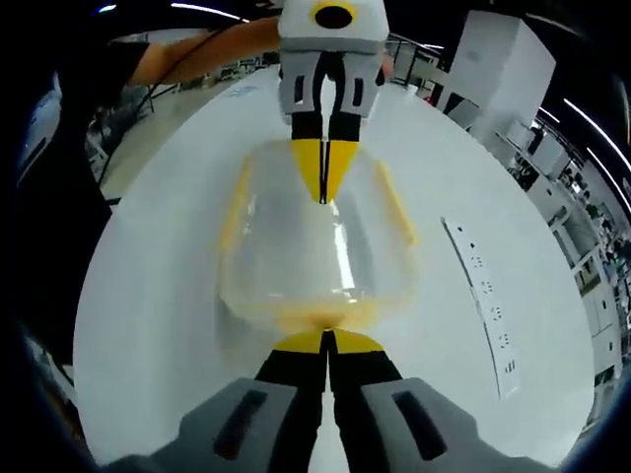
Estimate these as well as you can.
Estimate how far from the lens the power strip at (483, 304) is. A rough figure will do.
Depth: 22 centimetres.
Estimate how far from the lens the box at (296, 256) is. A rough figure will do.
Depth: 23 centimetres.
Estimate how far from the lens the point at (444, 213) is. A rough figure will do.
Depth: 32 centimetres.
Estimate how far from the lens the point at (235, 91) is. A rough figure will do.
Depth: 66 centimetres.
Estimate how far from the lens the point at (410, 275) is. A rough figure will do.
Depth: 23 centimetres.
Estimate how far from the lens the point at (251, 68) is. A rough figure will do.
Depth: 409 centimetres.
